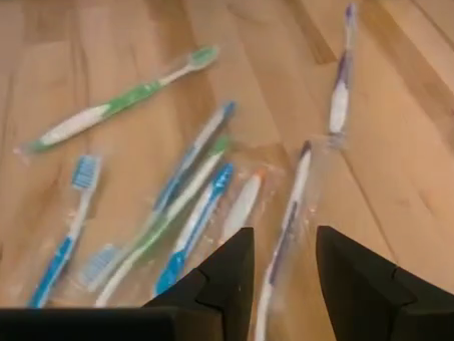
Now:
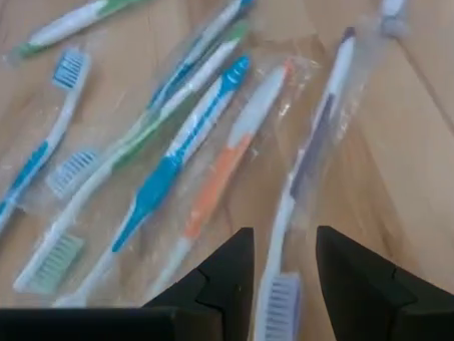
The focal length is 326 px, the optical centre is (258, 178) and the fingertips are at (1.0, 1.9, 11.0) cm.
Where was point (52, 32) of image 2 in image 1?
[61, 132]
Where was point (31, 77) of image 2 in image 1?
[44, 172]
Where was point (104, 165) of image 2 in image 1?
[127, 263]
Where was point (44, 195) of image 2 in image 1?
[76, 288]
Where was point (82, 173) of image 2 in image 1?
[107, 268]
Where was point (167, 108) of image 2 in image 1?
[171, 213]
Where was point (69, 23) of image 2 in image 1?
[76, 124]
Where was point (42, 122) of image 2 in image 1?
[63, 220]
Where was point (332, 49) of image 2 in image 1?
[293, 157]
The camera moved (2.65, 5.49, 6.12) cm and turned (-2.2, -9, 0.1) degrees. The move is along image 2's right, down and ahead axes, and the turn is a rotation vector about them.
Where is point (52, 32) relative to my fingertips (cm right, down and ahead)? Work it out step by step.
Same point in image 1: (61, 132)
Lens distortion: small
With the camera's turn undone = (61, 132) rotated by (2.2, 9, -0.1) degrees = (124, 123)
Shift in y = 123 - 32 = 91 px
Pixels from centre = 123 - 178 = -55 px
Depth = (focal length * move down - pixels from centre * move ahead) / shift = (326 * 5.49 - (-55) * 6.12) / 91 = (1789.74 - (-336.6)) / 91 = 2126.34 / 91 = 23.4 cm
Right of the camera: about -15.0 cm
Down from the camera: about -10.6 cm
Offset = (right, down, depth) - fingertips = (-15.0, -10.6, 23.4) - (1.0, 1.9, 11.0) = (-16.0, -12.5, 12.4) cm
Would the fingertips close on that exact spot? no
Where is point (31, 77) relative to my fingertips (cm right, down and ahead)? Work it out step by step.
Same point in image 1: (44, 172)
Lens distortion: small
With the camera's turn undone = (44, 172) rotated by (2.2, 9, -0.1) degrees = (111, 161)
Shift in y = 161 - 77 = 84 px
Pixels from centre = 161 - 178 = -17 px
Depth = (focal length * move down - pixels from centre * move ahead) / shift = (326 * 5.49 - (-17) * 6.12) / 84 = (1789.74 - (-104.04)) / 84 = 1893.78 / 84 = 22.5 cm
Right of the camera: about -15.9 cm
Down from the camera: about -7.1 cm
Offset = (right, down, depth) - fingertips = (-15.9, -7.1, 22.5) - (1.0, 1.9, 11.0) = (-16.9, -9.0, 11.5) cm
Would the fingertips close on that exact spot? no
